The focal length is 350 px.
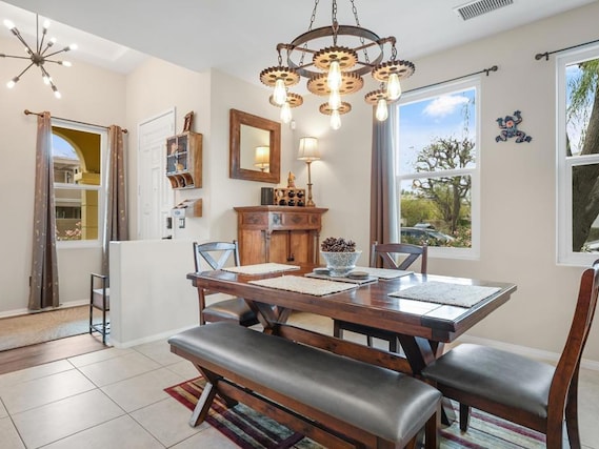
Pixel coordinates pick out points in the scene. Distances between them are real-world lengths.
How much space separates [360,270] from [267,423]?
107 centimetres

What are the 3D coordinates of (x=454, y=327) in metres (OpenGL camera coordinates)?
(0.55, -0.36, -1.24)

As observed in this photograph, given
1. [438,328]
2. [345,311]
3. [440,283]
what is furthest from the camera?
[440,283]

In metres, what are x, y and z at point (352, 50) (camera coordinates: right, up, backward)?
(0.26, 0.87, -1.75)

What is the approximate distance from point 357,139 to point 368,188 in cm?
59

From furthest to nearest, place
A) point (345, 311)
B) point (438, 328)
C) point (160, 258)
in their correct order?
point (160, 258)
point (345, 311)
point (438, 328)

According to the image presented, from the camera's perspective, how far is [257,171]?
4208 millimetres

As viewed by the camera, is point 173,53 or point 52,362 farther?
point 173,53

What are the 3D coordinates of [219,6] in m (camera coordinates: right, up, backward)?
(-0.63, 1.72, -2.74)

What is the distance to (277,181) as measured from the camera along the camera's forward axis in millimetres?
4453

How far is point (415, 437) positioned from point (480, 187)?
246 centimetres

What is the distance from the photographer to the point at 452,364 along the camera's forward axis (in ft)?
5.36

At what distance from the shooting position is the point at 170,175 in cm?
399

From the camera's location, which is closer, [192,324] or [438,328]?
[438,328]

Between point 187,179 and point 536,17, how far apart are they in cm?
353

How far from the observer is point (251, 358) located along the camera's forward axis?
64.5 inches

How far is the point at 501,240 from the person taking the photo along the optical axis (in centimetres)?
307

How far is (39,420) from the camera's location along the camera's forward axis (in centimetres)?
194

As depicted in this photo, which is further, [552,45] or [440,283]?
[552,45]

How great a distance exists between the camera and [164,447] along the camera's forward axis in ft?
5.65

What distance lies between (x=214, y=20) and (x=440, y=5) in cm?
183

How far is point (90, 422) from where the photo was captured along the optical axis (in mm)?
1927

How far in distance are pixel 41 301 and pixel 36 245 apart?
0.68 metres
